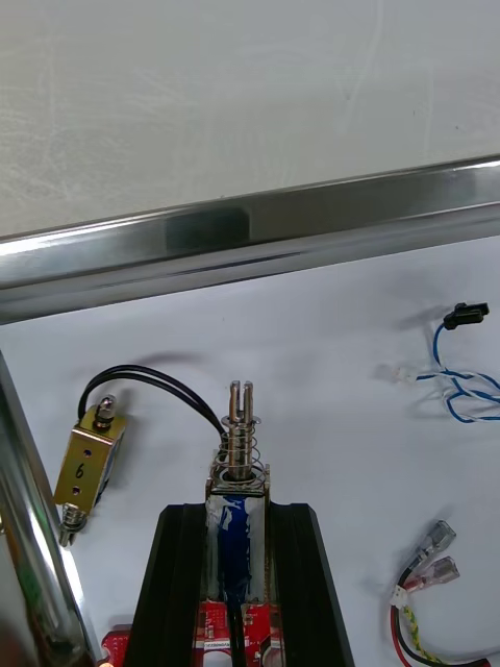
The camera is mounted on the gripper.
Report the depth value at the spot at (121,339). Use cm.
about 13.4 cm
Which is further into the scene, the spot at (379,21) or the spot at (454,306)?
the spot at (454,306)
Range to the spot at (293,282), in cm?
about 13.5 cm
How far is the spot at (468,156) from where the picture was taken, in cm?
about 13.3 cm
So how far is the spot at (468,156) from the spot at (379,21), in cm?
about 5.0 cm
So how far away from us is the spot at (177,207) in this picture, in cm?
about 10.0 cm
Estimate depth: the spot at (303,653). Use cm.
about 6.4 cm
